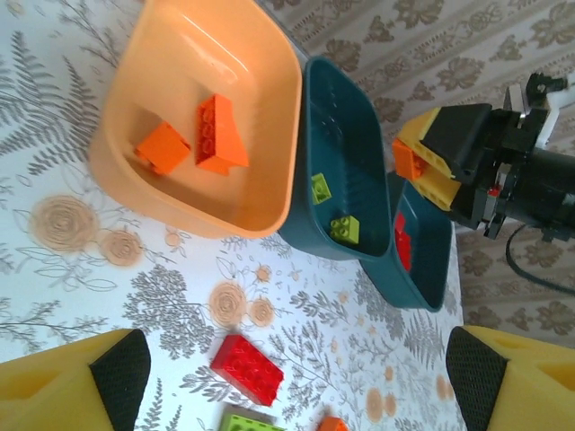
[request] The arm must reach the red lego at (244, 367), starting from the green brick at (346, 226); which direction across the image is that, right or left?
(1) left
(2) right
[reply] (1) left
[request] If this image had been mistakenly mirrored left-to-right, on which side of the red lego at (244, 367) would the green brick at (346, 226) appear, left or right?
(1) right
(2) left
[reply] (2) left
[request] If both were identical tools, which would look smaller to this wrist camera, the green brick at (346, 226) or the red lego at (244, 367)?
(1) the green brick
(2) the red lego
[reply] (1) the green brick
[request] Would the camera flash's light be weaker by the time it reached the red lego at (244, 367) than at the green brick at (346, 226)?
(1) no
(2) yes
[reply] (1) no
